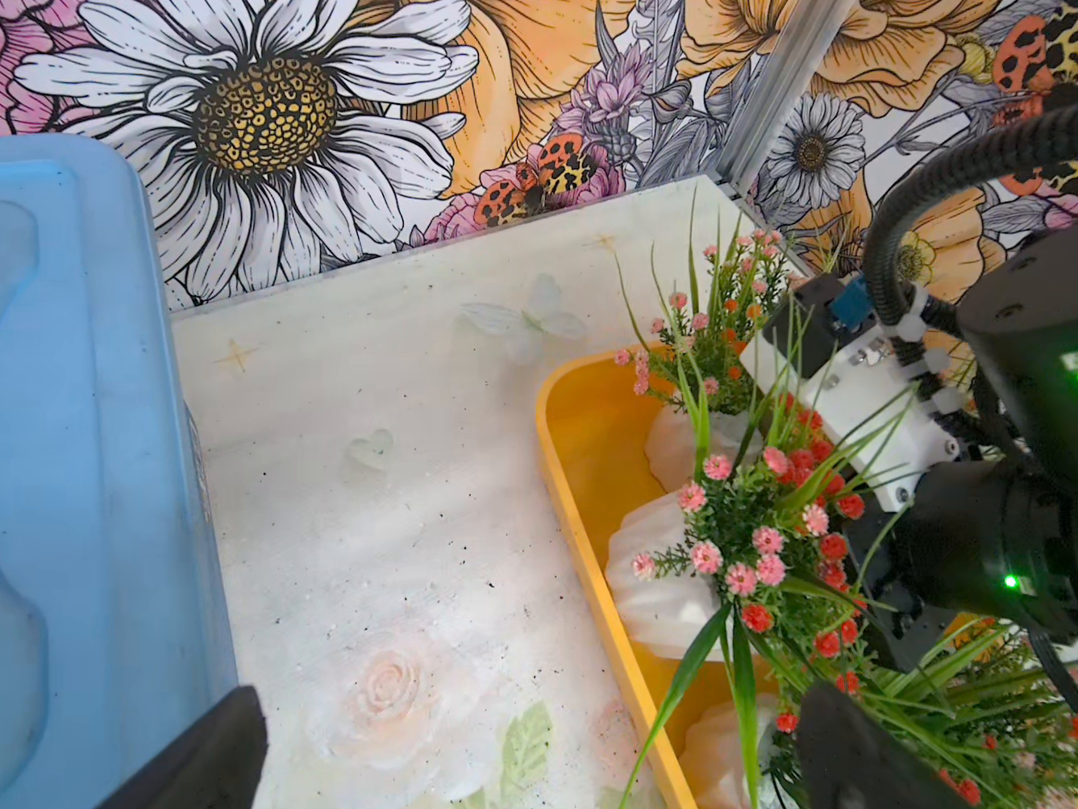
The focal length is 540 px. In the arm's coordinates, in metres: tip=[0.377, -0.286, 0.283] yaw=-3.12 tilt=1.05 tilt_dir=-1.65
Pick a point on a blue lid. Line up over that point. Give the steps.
Blue lid: pixel (10, 646)
Spot straight below the gripper: (456, 764)
Offset right in the picture ≈ -0.149 m
Offset up in the picture ≈ 0.024 m
Picture right, in the arm's axes = (cos(yaw), sin(yaw)) = (cos(-3.12), sin(-3.12)) = (-1.000, -0.022)
Picture up, in the arm's axes = (-sin(yaw), cos(yaw)) = (0.022, -1.000)
Move = offset right × picture right + offset up × picture up = -0.149 × (-1.000, -0.022) + 0.024 × (0.022, -1.000) = (0.150, -0.021) m
Goal = tip + move = (0.377, -0.286) + (0.150, -0.021) = (0.527, -0.307) m
Length of the move = √(0.150² + (-0.021)²) = 0.151 m
Lined up before moving (within 0.02 m)? 0.151 ≥ 0.02, so no
